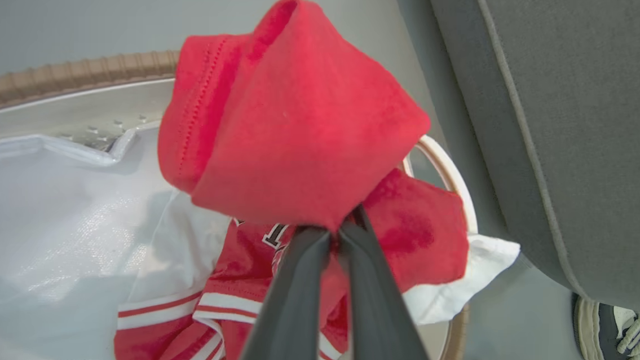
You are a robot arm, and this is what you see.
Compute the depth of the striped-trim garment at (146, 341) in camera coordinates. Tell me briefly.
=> In this image, the depth of the striped-trim garment at (146, 341) is roughly 179 millimetres.
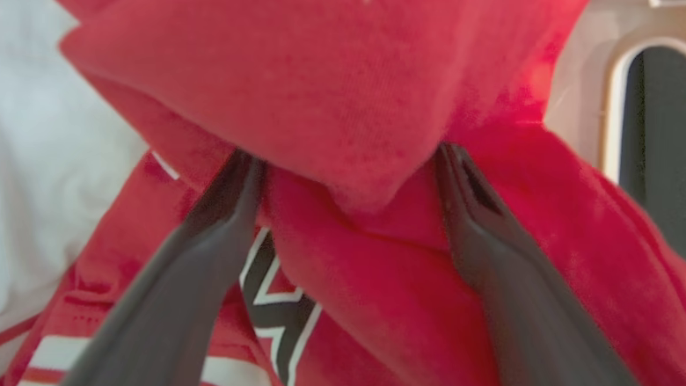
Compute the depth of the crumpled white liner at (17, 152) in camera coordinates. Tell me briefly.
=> In this image, the depth of the crumpled white liner at (17, 152) is roughly 125 millimetres.
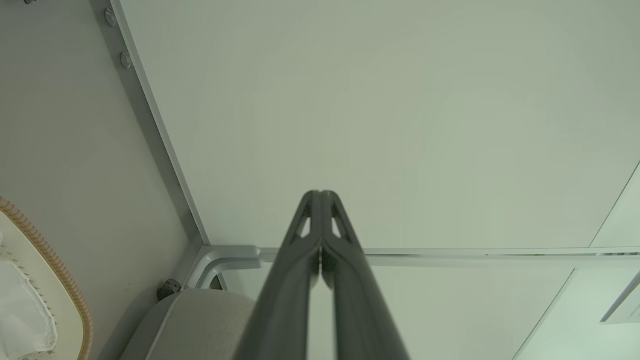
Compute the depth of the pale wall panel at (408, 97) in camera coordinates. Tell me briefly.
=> In this image, the depth of the pale wall panel at (408, 97) is roughly 620 millimetres.
